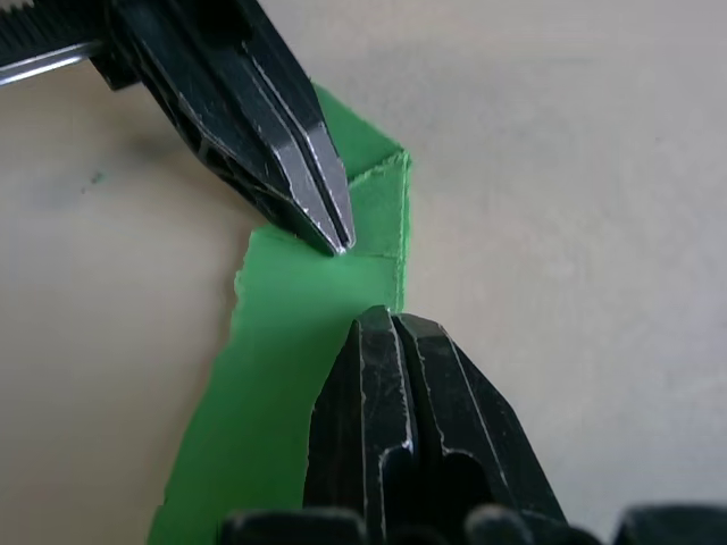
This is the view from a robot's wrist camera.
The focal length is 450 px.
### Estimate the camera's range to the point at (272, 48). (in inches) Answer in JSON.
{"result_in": 4.1}

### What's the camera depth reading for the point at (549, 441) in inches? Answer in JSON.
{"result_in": 3.6}

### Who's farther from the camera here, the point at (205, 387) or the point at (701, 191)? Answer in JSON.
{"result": "point at (701, 191)"}

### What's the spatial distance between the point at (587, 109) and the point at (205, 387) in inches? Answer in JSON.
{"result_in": 5.4}

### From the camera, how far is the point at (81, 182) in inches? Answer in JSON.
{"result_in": 4.8}

